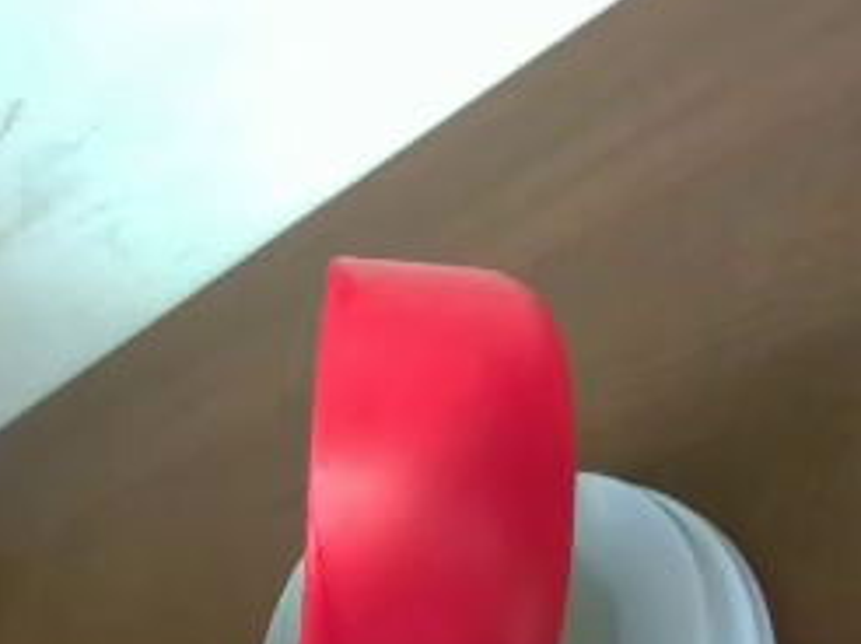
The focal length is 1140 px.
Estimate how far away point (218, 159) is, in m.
0.699
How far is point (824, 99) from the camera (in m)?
0.427
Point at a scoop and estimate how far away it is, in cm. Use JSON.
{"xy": [442, 477], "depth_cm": 11.0}
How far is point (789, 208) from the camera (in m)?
0.415
